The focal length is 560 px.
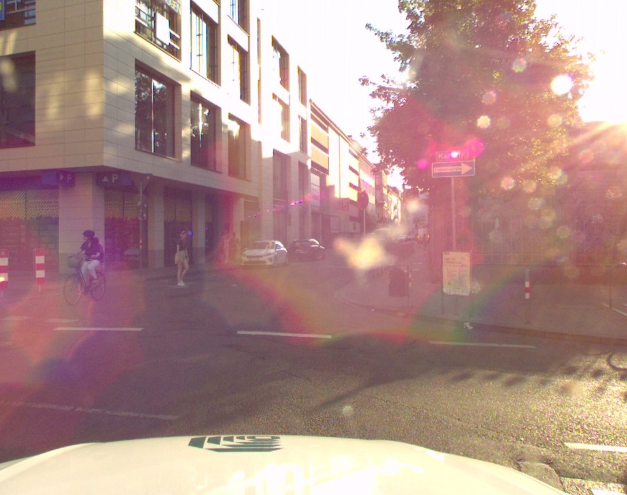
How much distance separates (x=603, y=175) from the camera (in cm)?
6174

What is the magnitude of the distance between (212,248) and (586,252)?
19.8 metres

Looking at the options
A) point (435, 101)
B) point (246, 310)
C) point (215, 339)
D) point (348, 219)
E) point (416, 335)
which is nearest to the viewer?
point (215, 339)

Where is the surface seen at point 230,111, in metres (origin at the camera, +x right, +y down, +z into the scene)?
(-4.63, -7.32, 29.73)

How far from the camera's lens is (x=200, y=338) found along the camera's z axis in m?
8.15

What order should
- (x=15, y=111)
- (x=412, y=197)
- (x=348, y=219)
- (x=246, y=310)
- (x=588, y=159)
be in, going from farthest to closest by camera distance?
(x=348, y=219) > (x=588, y=159) > (x=15, y=111) > (x=412, y=197) > (x=246, y=310)

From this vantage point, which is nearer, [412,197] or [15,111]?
[412,197]

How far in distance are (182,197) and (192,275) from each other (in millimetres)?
6459

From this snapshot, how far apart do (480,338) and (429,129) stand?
922 cm

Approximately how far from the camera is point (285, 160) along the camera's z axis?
47.9 meters

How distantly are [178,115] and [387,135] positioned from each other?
9.84m

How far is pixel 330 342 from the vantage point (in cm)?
842

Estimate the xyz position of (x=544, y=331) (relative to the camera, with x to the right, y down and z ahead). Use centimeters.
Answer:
(379, 138, 1026)

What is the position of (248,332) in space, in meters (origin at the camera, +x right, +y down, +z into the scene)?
(-1.08, 1.33, 8.84)

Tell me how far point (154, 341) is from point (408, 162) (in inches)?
646

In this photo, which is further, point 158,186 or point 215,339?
point 158,186

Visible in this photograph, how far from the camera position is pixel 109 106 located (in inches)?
718

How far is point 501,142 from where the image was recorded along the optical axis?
16.8 m

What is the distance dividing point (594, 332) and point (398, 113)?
9.66 m

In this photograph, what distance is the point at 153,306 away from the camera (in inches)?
478

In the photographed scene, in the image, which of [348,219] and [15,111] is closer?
[15,111]

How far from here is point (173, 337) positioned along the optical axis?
8.22 m

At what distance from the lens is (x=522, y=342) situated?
926cm
